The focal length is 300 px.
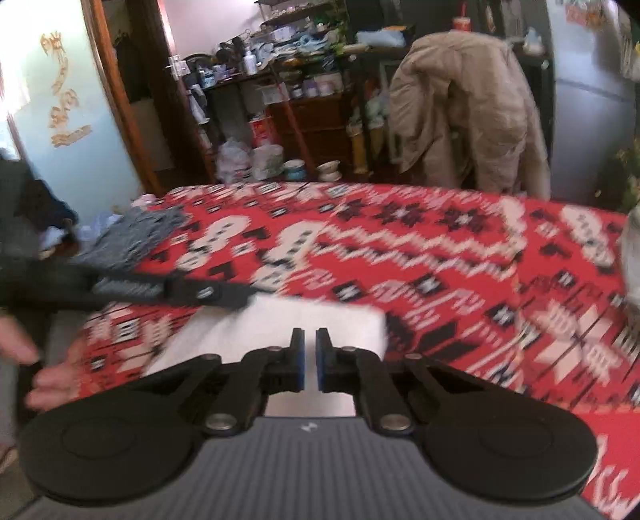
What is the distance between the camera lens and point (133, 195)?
5.232 ft

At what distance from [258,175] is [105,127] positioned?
1070 millimetres

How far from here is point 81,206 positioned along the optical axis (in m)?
1.280

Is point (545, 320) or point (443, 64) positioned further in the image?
point (443, 64)

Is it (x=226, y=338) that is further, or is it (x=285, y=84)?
(x=285, y=84)

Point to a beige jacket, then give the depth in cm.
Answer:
(460, 108), 78.3 cm

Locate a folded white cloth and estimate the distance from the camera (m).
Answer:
(280,332), 0.184 m

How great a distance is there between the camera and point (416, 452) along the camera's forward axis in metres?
0.046

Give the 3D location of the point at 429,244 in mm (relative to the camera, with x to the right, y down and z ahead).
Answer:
(129, -20, 298)

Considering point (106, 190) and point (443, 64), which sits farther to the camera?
point (106, 190)

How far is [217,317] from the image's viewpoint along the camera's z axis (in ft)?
0.681

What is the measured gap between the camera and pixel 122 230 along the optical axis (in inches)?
17.04

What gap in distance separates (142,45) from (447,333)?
2.617 meters

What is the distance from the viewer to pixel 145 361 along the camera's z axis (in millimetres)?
245

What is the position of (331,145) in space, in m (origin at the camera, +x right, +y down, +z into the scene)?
(0.140, -0.693, 1.645)

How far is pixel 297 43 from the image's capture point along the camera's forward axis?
1440 mm

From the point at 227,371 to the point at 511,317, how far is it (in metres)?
0.227

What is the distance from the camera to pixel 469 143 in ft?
2.891

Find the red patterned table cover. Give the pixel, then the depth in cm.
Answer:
(440, 256), 27.9 cm

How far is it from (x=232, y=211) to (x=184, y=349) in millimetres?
304
